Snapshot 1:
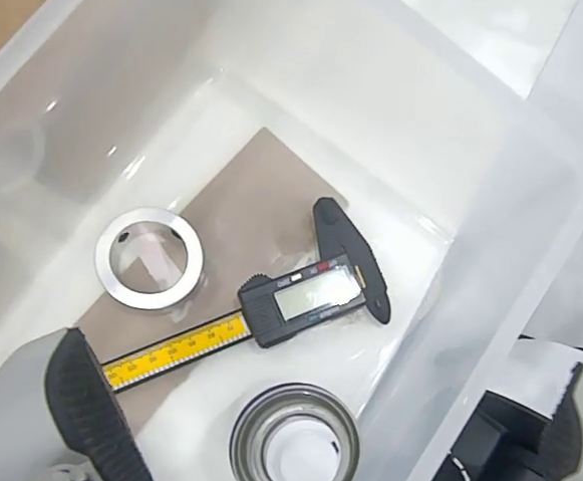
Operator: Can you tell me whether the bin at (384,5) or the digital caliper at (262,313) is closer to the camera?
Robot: the bin
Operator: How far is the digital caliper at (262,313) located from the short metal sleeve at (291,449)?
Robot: 10.1 centimetres
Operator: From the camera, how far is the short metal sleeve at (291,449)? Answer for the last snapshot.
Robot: 14.0 centimetres
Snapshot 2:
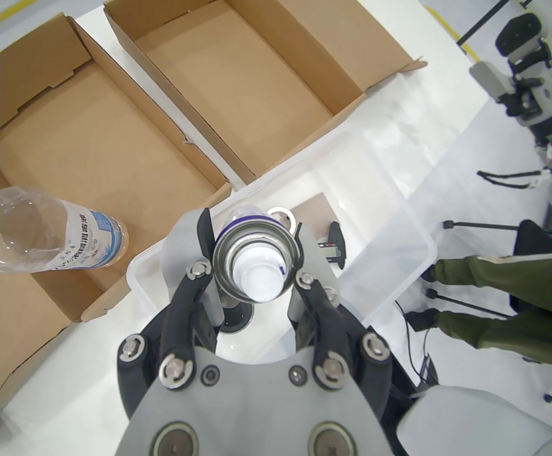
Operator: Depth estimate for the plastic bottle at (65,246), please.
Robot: 16.2 centimetres
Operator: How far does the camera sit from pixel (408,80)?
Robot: 40.0 centimetres
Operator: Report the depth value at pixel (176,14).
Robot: 31.1 centimetres
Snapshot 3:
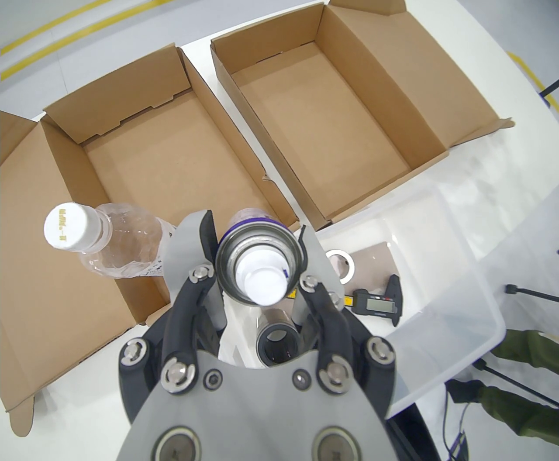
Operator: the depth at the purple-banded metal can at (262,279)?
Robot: 8.9 centimetres
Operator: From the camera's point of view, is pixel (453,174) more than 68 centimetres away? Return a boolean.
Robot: false
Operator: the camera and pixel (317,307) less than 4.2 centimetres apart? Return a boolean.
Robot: false
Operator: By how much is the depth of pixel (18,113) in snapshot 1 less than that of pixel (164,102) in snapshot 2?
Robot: 11.7 centimetres
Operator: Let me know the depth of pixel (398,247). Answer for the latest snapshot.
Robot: 32.0 centimetres
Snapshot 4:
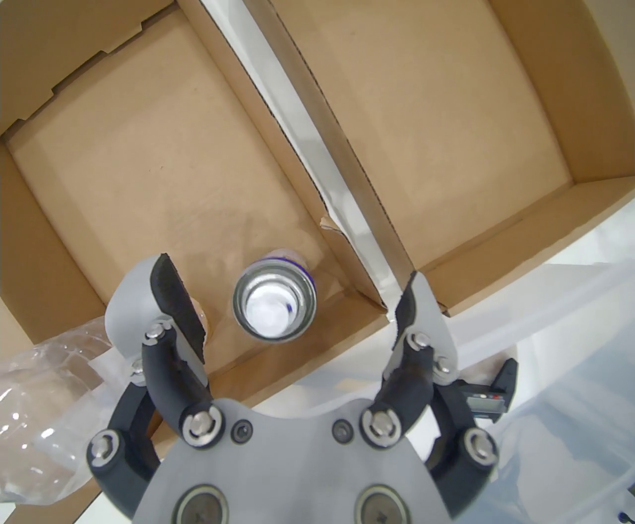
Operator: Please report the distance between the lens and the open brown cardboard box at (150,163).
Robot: 19.3 centimetres
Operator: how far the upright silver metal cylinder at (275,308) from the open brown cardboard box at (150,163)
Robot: 17.8 centimetres
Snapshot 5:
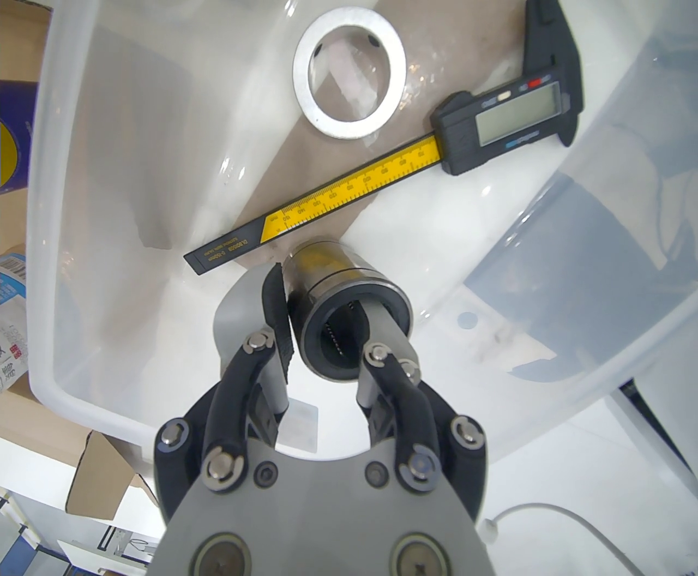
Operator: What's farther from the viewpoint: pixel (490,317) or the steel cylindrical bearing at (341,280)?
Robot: pixel (490,317)
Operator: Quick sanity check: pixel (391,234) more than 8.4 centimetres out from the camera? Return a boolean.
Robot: true
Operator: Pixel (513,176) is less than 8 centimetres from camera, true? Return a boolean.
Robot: false
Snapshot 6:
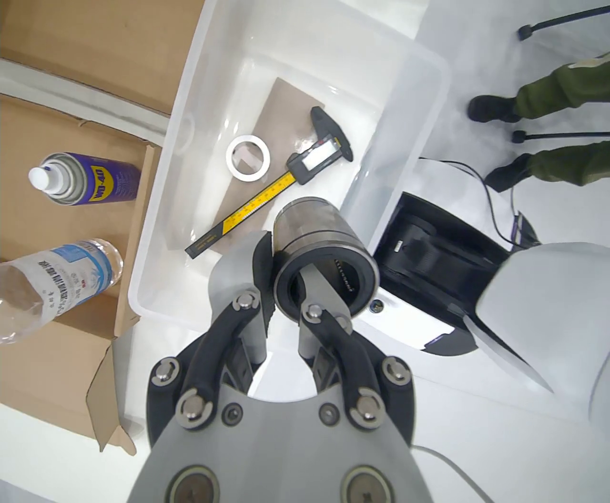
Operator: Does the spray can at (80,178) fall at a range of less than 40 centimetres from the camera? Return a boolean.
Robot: true
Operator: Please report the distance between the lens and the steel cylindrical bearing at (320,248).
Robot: 11.1 centimetres
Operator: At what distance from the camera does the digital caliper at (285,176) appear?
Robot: 26.6 centimetres
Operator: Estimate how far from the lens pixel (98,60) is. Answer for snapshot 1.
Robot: 20.8 centimetres
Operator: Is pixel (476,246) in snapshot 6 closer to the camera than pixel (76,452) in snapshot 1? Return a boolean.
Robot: false
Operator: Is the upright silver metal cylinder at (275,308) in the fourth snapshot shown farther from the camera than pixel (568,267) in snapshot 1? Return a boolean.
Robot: false
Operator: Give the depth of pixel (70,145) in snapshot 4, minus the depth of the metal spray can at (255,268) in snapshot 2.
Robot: 9.6 centimetres
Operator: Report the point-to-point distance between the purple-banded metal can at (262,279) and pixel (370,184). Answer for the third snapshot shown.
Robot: 31.5 centimetres
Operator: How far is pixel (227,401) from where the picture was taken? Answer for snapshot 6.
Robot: 6.3 centimetres
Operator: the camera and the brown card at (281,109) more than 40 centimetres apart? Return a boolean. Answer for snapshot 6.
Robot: false
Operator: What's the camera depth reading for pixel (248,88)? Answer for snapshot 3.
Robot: 34.9 centimetres
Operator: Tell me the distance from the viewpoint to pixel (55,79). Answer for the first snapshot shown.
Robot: 19.1 centimetres
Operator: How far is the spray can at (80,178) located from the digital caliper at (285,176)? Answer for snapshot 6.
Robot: 18.9 centimetres
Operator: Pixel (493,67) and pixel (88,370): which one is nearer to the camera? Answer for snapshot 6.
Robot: pixel (88,370)
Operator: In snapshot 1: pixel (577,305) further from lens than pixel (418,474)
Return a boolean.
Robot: true
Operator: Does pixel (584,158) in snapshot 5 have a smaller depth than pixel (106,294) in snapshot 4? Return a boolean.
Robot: true
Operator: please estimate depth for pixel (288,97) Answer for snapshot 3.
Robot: 35.2 centimetres
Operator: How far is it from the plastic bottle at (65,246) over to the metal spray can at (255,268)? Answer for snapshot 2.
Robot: 17.5 centimetres
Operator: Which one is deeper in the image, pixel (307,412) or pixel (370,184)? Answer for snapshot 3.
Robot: pixel (370,184)
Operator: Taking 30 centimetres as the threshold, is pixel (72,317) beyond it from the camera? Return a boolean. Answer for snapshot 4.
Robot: false
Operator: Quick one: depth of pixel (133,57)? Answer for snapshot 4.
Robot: 18.0 centimetres
